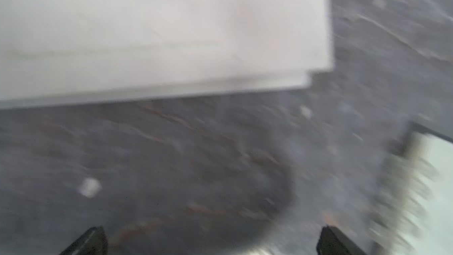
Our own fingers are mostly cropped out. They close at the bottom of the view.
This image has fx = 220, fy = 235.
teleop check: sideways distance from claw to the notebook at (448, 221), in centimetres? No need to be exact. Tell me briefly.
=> Around 13 cm right.
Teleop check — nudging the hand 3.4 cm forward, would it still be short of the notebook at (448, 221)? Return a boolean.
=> False
